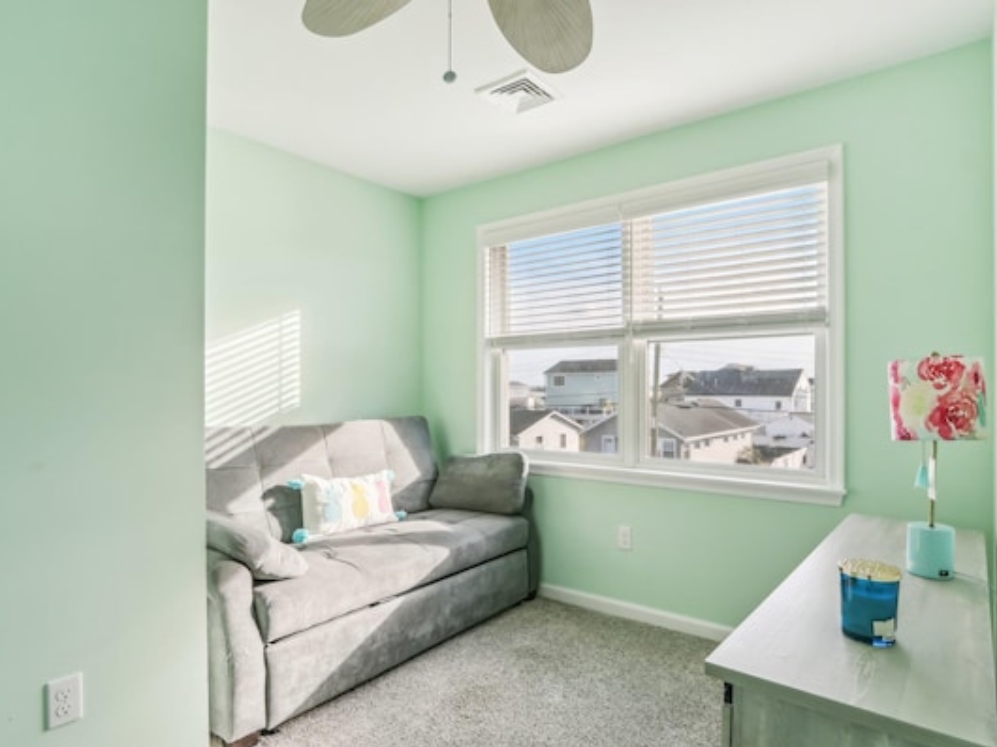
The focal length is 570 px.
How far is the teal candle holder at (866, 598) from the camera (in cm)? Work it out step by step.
Opposite edges: (871, 560), (871, 645)
True size ≈ 16.6 cm
Size in the image = 645 − 560 = 85 px
Distance = focal length × true size ÷ size in the image = 570 × 16.6 ÷ 85 = 111.3 cm
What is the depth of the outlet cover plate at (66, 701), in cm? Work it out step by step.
Opposite edges: (63, 675), (63, 726)
True size ≈ 13.1 cm
Size in the image = 726 − 675 = 51 px
Distance = focal length × true size ÷ size in the image = 570 × 13.1 ÷ 51 = 146.4 cm
